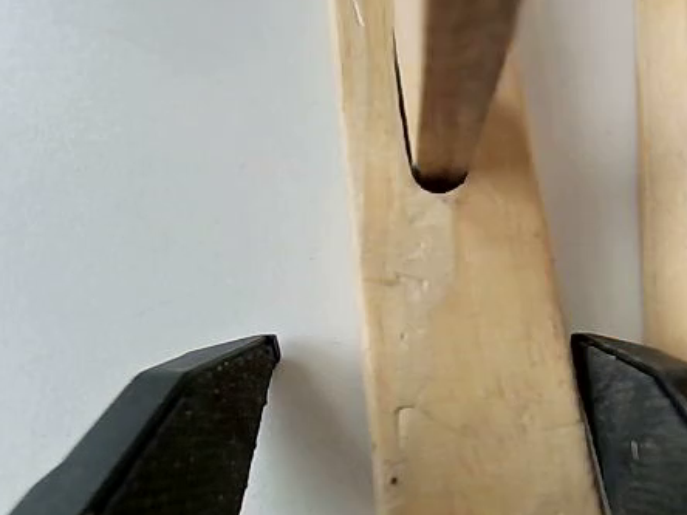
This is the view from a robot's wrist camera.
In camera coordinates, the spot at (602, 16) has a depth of 13.0 cm.
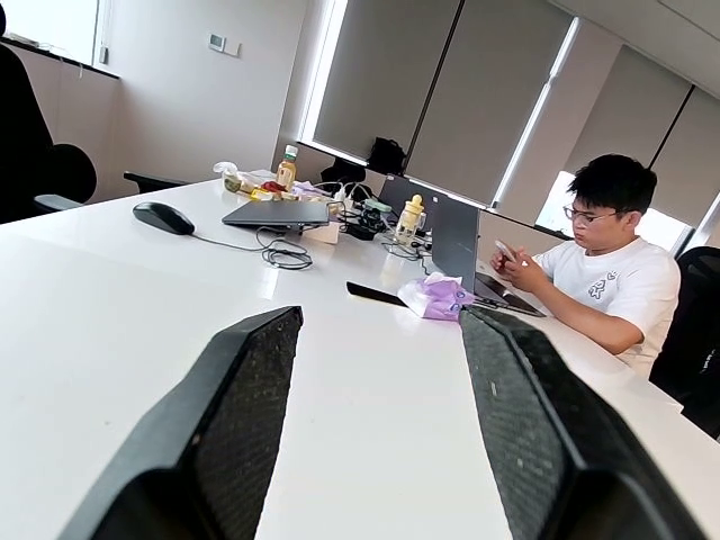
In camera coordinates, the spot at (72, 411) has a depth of 23.4 cm.
